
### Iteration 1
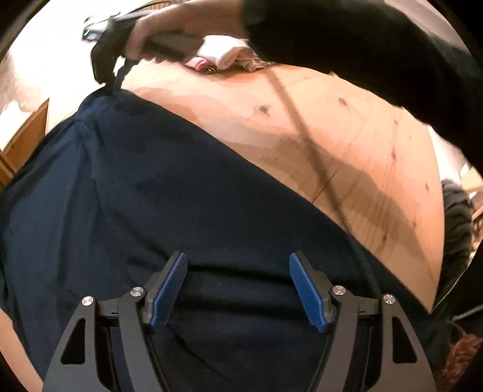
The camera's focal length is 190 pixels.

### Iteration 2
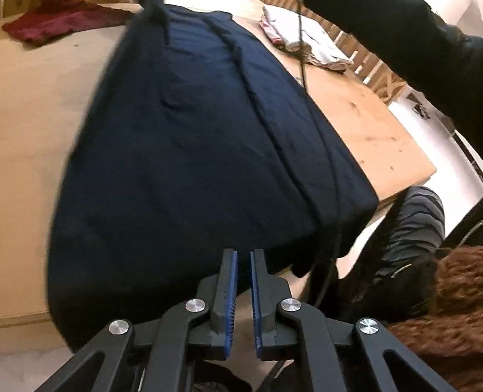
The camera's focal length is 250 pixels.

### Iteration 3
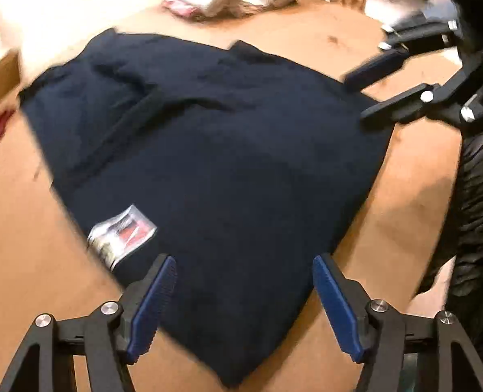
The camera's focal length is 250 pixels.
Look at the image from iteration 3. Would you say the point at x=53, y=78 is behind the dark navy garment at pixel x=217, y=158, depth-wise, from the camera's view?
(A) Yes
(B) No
(A) Yes
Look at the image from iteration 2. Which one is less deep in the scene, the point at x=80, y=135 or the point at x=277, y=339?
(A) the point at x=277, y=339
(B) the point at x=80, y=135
(A) the point at x=277, y=339
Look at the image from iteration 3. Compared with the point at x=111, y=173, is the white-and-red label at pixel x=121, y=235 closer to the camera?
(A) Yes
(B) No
(A) Yes
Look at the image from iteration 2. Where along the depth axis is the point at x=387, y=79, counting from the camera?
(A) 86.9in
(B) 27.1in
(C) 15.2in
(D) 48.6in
(B) 27.1in
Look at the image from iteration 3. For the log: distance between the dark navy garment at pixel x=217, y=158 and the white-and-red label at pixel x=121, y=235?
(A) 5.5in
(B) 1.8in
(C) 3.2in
(C) 3.2in
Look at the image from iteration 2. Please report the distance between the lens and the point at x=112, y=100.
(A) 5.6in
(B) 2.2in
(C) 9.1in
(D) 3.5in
(C) 9.1in
